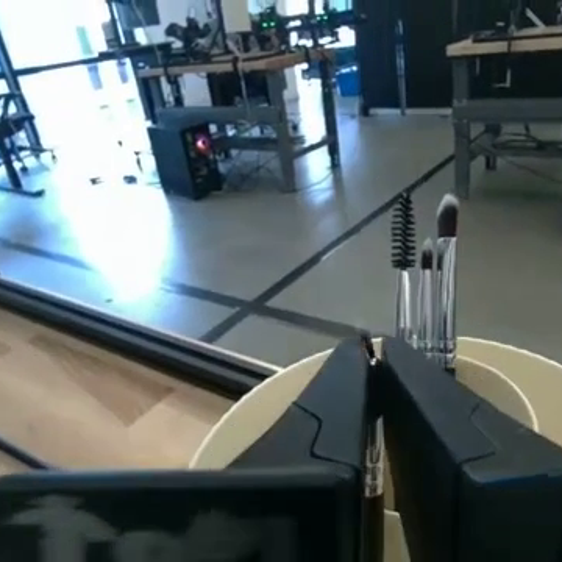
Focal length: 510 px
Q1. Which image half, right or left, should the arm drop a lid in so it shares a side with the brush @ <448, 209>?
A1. right

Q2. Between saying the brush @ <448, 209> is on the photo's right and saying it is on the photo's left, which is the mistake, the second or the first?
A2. the second

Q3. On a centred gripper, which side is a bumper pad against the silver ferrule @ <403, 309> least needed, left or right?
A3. left

